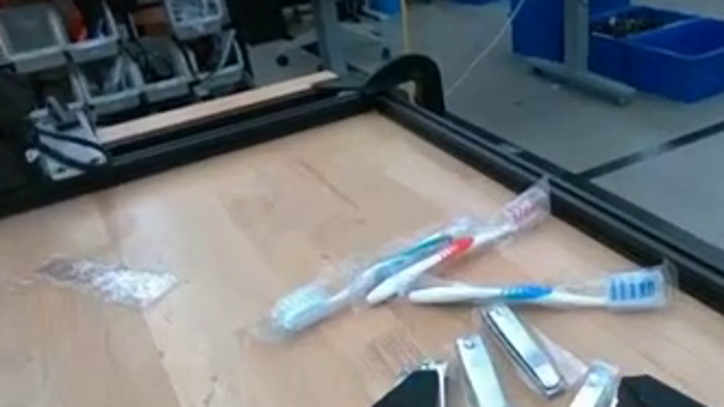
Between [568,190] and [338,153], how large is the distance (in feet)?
0.822

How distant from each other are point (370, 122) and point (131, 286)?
1.049 ft

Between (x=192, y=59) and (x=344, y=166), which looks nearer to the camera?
(x=344, y=166)

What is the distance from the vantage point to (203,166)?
28.34 inches

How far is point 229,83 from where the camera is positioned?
233.0 cm

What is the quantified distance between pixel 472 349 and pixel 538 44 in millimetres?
3270

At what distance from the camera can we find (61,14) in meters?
2.168

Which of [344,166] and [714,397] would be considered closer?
[714,397]

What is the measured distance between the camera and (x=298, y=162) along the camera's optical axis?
691mm

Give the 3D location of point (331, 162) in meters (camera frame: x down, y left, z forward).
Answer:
(-0.037, 0.026, 0.680)

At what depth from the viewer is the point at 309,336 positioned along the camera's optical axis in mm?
445

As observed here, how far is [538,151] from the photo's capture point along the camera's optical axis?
8.819ft

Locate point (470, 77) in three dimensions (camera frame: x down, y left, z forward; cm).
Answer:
(-62.8, -55.8, 356.6)

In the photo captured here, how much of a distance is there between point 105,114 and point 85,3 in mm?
317

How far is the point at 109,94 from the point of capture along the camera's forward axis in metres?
2.240

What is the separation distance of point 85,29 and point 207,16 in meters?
0.345

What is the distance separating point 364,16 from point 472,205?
3.568 m

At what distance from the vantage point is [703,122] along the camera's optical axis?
104.73 inches

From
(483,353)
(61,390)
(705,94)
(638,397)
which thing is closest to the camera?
(638,397)

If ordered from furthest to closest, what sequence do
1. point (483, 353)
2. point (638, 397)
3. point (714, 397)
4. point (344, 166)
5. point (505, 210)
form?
point (344, 166), point (505, 210), point (483, 353), point (714, 397), point (638, 397)

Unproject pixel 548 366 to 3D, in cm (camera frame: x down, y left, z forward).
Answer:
(8.9, -10.3, 36.8)

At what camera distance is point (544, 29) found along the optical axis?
336.5cm

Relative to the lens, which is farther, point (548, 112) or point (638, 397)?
point (548, 112)
